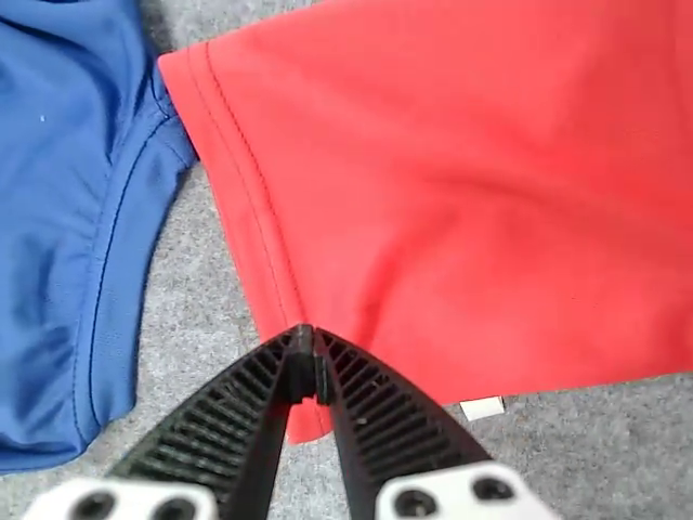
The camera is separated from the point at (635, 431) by 19 centimetres.
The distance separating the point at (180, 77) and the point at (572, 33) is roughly 14 centimetres.
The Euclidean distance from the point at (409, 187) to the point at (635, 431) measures 13 centimetres.
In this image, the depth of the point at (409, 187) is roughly 18 centimetres.
